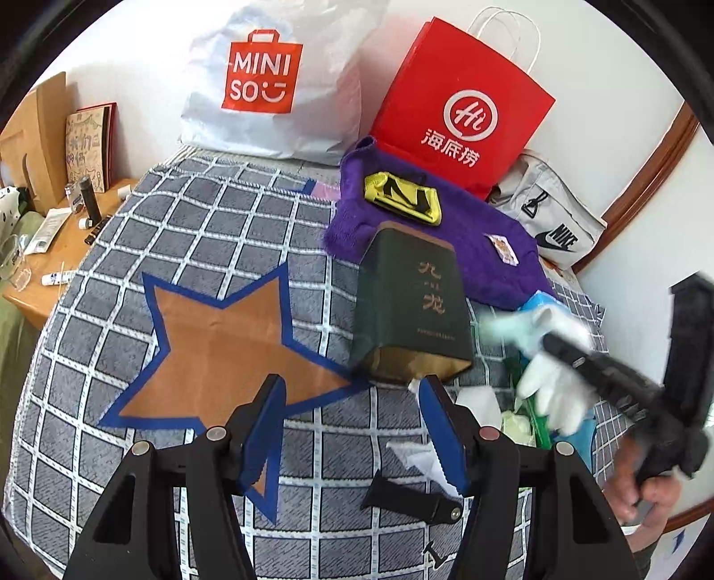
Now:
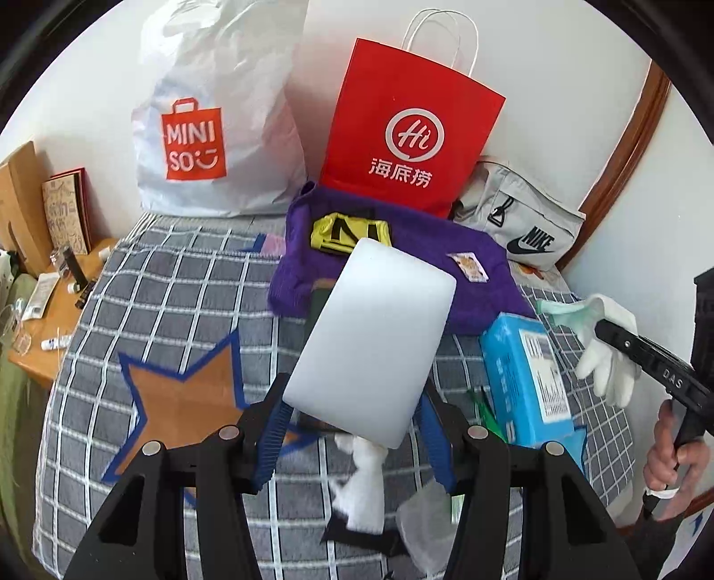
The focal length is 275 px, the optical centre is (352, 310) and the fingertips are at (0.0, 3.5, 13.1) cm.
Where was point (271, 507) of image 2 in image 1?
[315, 461]
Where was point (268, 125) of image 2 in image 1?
[344, 72]
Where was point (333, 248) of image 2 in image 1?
[387, 202]
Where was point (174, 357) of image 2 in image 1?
[211, 283]
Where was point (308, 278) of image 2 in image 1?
[370, 221]
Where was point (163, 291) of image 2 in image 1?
[202, 216]
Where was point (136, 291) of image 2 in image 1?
[171, 212]
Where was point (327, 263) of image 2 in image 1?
[380, 215]
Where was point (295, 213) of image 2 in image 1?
[350, 164]
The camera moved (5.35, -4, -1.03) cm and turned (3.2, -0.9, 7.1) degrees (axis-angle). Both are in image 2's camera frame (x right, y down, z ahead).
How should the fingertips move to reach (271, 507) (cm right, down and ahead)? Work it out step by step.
Match in image 1: (315, 461)
Lens distortion: too large to triangulate
Depth by eye ~ 16.5 cm
Right of the camera ~ -6.3 cm
Down from the camera ~ 15.2 cm
Offset = (right, down, depth) - fingertips = (-6.3, 15.2, 16.5) - (0.0, 3.5, 13.1) = (-6.3, 11.7, 3.4) cm
Would the fingertips close on that exact spot? no
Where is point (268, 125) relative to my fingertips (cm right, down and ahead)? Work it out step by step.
Match in image 1: (344, 72)
Lens distortion: too large to triangulate
Depth by eye ~ 23.2 cm
Right of the camera ~ -8.9 cm
Down from the camera ~ -19.6 cm
Offset = (right, down, depth) - fingertips = (-8.9, -19.6, 23.2) - (0.0, 3.5, 13.1) = (-8.9, -23.1, 10.1) cm
Would the fingertips close on that exact spot? no
